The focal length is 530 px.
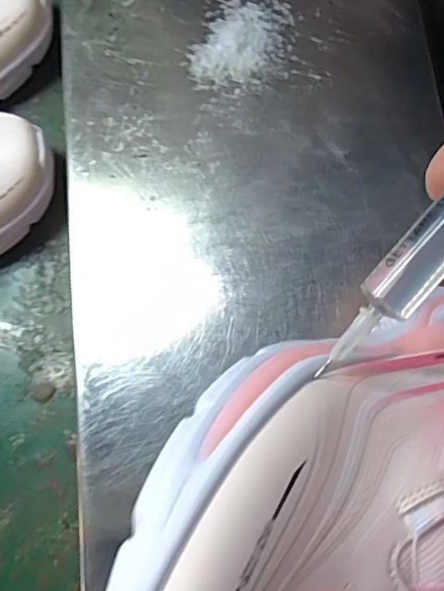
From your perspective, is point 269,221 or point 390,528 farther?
point 269,221

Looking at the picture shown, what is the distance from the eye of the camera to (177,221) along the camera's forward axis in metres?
0.327

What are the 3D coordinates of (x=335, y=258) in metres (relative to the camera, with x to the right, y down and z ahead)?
(0.068, -0.021, 0.312)

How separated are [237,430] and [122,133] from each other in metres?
0.257

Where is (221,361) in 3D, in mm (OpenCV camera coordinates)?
(1, 38, 298)

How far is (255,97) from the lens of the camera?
347 mm

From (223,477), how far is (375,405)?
0.055 metres

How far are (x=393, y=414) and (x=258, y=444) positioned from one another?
0.048m

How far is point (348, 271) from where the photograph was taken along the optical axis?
1.013 feet

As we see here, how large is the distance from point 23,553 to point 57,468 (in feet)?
0.161

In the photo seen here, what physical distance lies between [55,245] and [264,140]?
151 mm

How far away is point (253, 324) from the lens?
30.4 centimetres

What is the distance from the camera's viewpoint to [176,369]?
300 mm

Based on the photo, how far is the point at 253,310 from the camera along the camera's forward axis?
1.006 feet

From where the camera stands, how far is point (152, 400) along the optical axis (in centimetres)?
29.6

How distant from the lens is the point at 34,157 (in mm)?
338

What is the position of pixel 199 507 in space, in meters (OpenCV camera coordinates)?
(-0.005, 0.050, 0.124)

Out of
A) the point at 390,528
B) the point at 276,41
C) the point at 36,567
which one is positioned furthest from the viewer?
the point at 276,41

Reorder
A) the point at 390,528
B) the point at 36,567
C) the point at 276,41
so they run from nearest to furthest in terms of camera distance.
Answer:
the point at 390,528
the point at 36,567
the point at 276,41

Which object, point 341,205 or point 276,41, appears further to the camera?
point 276,41

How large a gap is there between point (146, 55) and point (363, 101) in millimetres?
144

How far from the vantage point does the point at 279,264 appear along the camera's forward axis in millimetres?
314

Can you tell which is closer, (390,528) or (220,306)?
(390,528)
